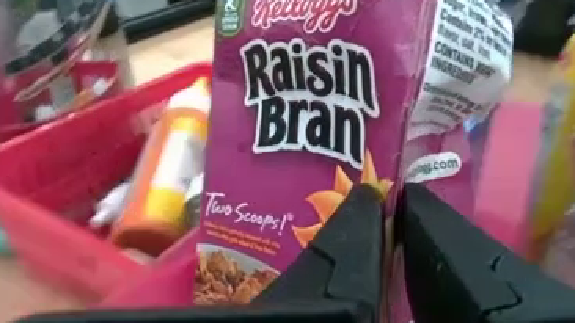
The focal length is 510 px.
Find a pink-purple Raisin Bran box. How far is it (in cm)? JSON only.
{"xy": [363, 58], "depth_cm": 10.8}
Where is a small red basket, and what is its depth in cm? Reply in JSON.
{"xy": [43, 177], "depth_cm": 23.2}
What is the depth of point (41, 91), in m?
0.233
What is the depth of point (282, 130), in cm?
11.8
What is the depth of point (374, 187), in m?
0.104
